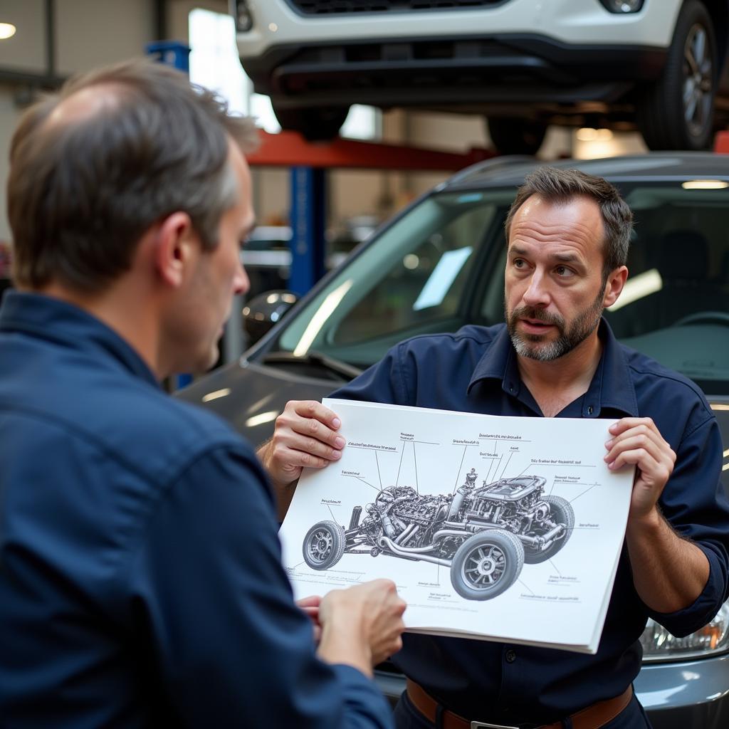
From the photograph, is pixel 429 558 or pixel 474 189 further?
pixel 474 189

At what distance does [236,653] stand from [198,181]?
46cm

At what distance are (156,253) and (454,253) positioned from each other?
2.98m

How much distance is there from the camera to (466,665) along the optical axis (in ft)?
6.08

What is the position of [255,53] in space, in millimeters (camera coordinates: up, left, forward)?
(1448, 506, 5219)

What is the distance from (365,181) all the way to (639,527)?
2213 centimetres

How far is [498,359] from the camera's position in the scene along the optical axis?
78.8 inches

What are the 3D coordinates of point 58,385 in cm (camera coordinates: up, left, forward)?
(-2, 29, 106)

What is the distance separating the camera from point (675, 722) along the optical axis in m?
2.21

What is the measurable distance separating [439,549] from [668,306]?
1.88 metres

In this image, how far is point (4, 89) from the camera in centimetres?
1414

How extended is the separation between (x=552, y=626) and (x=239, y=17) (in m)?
4.38

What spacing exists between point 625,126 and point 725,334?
3.68 meters

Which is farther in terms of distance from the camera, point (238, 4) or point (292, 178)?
point (292, 178)

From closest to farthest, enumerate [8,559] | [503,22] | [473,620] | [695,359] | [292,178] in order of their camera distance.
[8,559], [473,620], [695,359], [503,22], [292,178]

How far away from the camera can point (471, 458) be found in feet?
5.82

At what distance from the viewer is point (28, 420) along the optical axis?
41.0 inches

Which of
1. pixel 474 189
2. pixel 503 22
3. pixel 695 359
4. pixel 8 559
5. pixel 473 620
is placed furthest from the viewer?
pixel 503 22

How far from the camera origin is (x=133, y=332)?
44.8 inches

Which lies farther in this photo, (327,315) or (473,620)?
(327,315)

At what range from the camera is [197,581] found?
102cm

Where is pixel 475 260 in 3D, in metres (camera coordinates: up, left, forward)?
(0.36, -0.38, 3.83)

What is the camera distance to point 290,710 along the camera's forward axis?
1.06m
